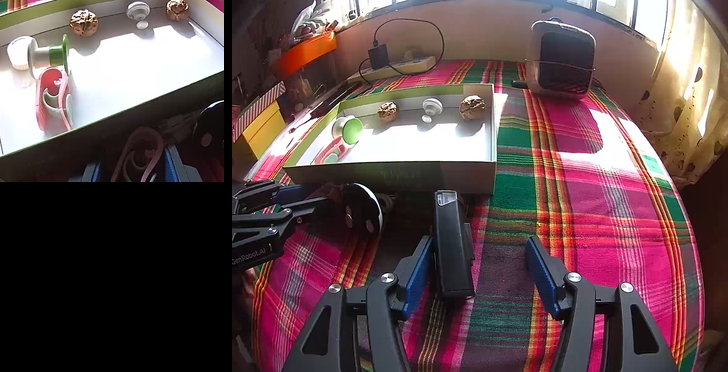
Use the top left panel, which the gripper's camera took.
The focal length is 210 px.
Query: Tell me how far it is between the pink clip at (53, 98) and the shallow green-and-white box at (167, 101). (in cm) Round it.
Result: Roughly 8 cm
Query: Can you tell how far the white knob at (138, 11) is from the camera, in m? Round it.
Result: Roughly 0.21 m
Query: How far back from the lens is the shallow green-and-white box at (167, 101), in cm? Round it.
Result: Roughly 12 cm
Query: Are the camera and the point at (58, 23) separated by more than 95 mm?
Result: Yes
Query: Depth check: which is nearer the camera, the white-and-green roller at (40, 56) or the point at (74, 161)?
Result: The point at (74, 161)
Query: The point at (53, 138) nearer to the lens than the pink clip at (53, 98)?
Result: Yes
